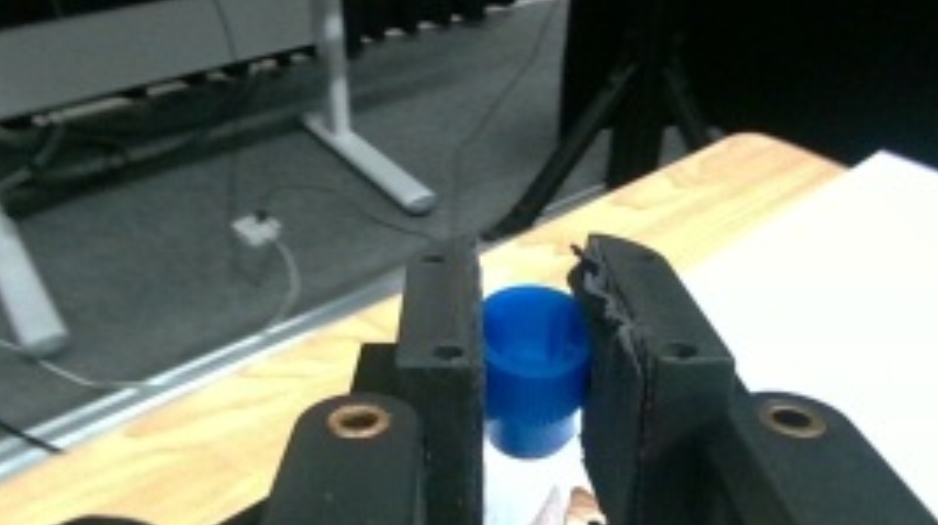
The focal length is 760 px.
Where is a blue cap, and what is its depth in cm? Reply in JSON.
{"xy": [537, 351], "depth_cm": 9.4}
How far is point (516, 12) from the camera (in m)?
2.576
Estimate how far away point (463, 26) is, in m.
2.460
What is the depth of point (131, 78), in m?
1.475
